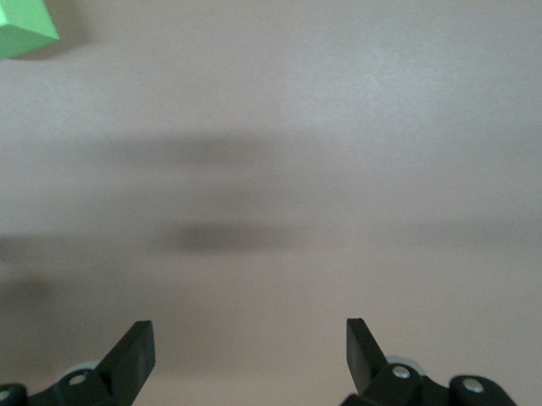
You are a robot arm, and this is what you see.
[request] In order to align with the green block, should the arm translate left or right?
[reply] left
[request] tcp to the green block along the approach axis, how far
Use mm.
[reply] 145 millimeters
